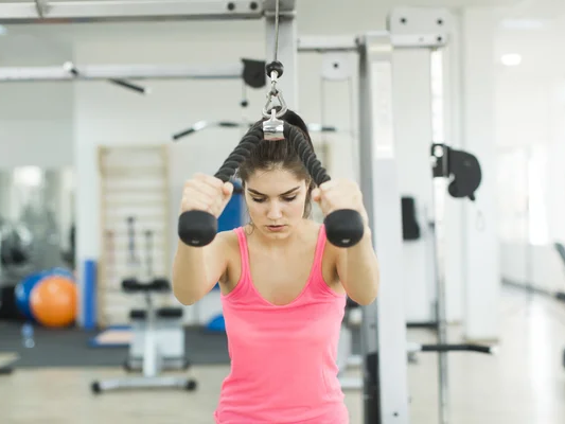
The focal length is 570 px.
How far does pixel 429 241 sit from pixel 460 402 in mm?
1988

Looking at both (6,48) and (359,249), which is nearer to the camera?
(359,249)

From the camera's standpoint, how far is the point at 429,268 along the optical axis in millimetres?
5667

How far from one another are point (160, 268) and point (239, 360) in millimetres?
5327

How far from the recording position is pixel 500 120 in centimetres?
943

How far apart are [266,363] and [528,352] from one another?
451 cm

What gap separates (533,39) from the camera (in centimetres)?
639

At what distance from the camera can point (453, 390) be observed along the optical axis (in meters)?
3.83

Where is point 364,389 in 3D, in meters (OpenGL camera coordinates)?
(0.30, -0.65, -2.08)

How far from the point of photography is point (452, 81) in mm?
5501

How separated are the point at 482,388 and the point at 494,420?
629mm

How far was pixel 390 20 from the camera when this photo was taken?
2.18 m

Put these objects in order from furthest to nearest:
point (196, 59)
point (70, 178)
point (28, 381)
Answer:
point (70, 178)
point (196, 59)
point (28, 381)

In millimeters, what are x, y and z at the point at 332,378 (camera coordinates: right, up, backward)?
(98, -329, -1117)

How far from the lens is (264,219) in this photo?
104 centimetres

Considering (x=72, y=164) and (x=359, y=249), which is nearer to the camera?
(x=359, y=249)

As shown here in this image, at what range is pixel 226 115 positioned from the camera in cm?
634

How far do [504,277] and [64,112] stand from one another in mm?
8104

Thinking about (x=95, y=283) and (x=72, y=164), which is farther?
(x=72, y=164)

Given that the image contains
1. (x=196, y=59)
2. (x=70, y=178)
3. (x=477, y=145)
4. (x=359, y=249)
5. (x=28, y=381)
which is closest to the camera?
(x=359, y=249)

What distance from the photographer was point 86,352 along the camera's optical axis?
16.8ft

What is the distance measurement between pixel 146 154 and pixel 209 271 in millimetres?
5467

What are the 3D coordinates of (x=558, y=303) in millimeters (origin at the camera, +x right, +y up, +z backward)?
(3748, -1247, -7746)
